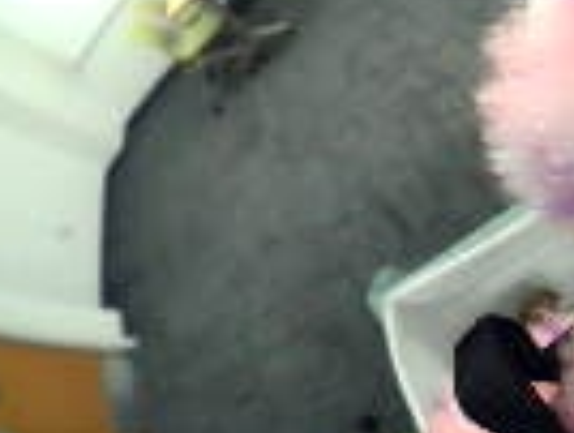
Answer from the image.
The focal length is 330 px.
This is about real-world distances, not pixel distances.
How distant is point [387, 199] from point [421, 10]? Spell it out.
three feet
Less than 2 feet from the camera: is that where point [421, 10] is? (Y/N)
N
What's the straight distance from point [374, 117] over to point [473, 207]? Spell it out.
two feet
Quick sanity check: point [310, 332] more than 2 feet out from the camera? (Y/N)
Y
Depth to point [473, 207], please. Spell it out.
four feet
point [387, 199] further from lens than point [344, 117]
(Y/N)
N
What distance separates point [263, 276] from the camera? Spell it out.
five feet
Please verify whether the lens is less than 3 feet from point [374, 117]. (Y/N)
N
